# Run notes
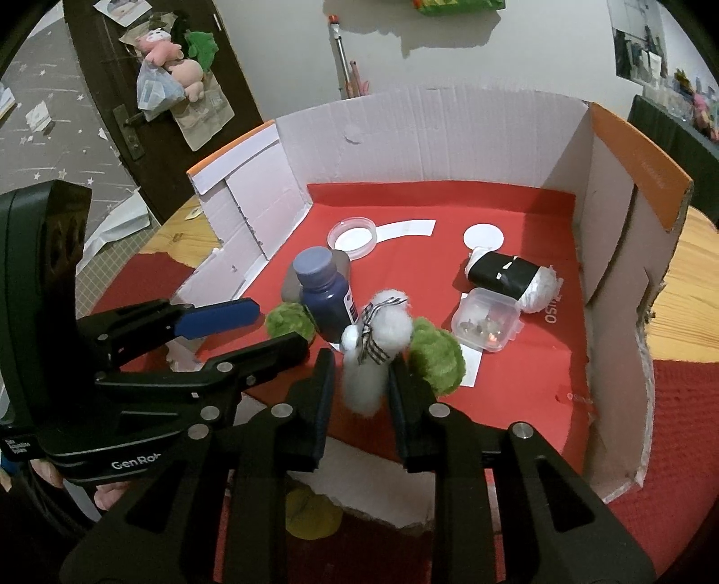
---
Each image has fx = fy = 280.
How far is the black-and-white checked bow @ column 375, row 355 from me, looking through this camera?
About 10.2 cm from the camera.
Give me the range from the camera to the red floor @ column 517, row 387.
The red floor @ column 517, row 387 sits about 11.7 cm away.
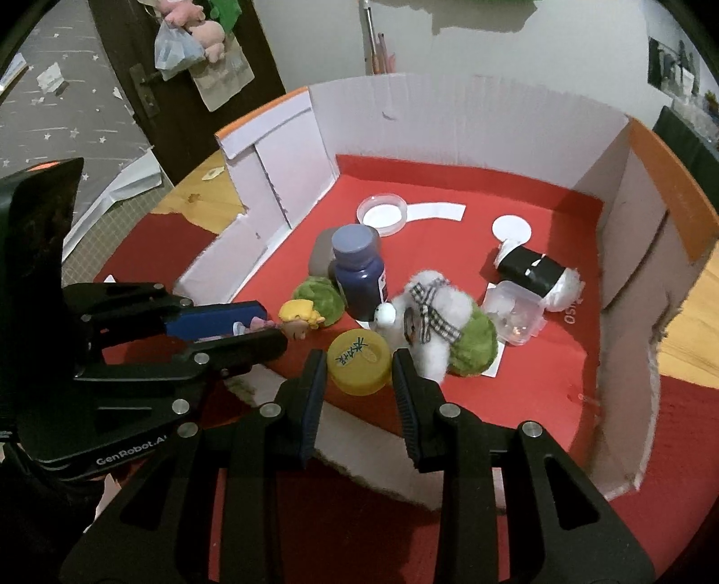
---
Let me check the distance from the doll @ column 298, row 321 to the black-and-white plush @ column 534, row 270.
It's about 13.9 cm.
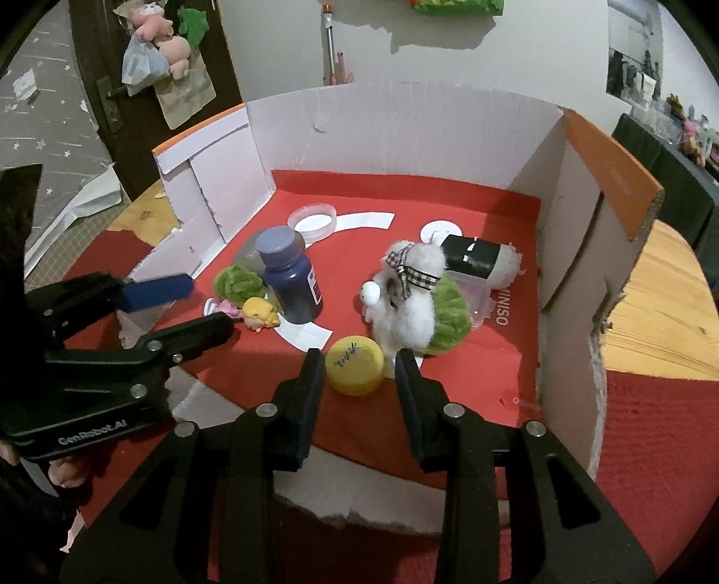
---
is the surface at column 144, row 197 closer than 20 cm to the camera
No.
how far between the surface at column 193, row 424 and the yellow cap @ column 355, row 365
I get 8.2 cm.
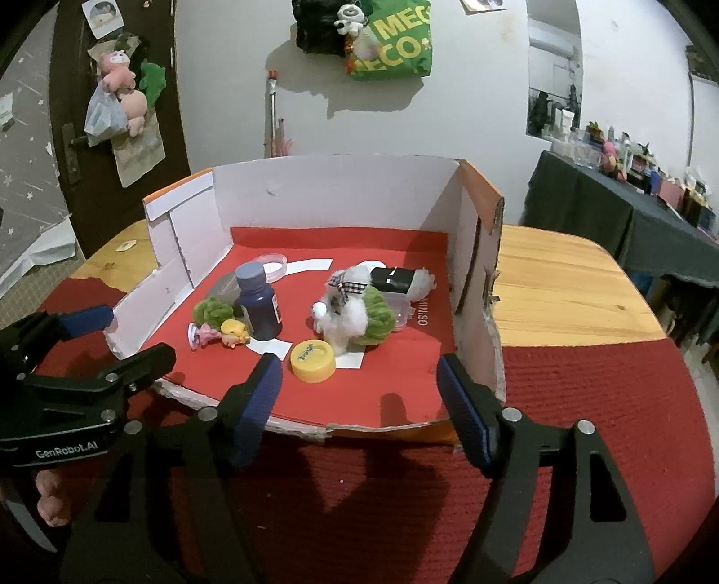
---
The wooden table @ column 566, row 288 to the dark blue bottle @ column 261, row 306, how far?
Roughly 31.3 cm.
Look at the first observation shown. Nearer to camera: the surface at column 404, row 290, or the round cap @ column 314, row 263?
Looks like the round cap @ column 314, row 263.
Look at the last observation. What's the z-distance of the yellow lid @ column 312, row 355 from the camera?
The yellow lid @ column 312, row 355 sits about 17.5 cm away.
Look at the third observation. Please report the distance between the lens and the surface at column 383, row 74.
Somewhere near 90.8 cm.
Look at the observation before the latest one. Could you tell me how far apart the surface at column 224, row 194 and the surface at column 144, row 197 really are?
Around 38.3 cm, point to point.
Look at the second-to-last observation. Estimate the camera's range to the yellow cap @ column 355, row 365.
The yellow cap @ column 355, row 365 sits about 13.1 cm away.
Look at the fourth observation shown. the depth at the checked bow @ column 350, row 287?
17.7 cm.
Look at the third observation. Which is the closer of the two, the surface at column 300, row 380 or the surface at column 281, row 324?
I'd say the surface at column 300, row 380.
